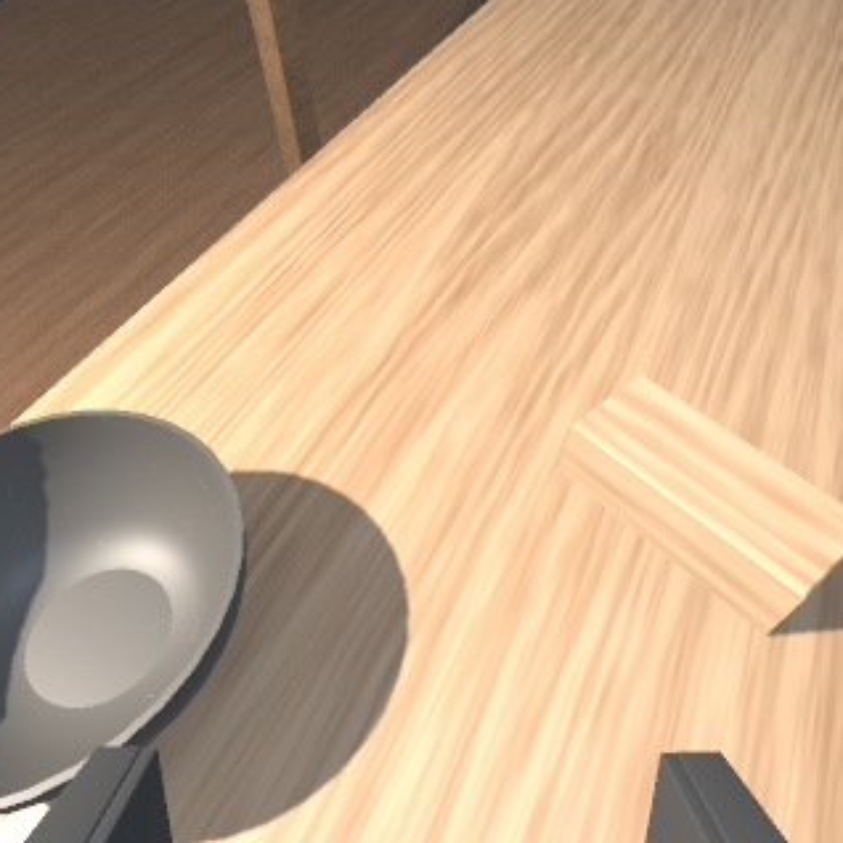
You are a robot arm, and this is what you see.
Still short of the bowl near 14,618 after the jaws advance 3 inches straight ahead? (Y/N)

Y

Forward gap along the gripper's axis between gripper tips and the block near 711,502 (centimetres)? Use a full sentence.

Along where the gripper points, the separation between its tips and the block near 711,502 is 15.9 centimetres.

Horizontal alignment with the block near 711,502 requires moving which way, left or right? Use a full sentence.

The block near 711,502 lies to the gripper's right.

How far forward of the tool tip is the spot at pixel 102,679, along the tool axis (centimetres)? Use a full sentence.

To be level with the spot at pixel 102,679, the gripper must still advance 13.9 centimetres.

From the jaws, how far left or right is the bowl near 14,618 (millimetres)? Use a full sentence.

The horizontal offset in the image from the tool tip to the bowl near 14,618 is 176 millimetres left.

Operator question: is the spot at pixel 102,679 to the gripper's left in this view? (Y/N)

Y

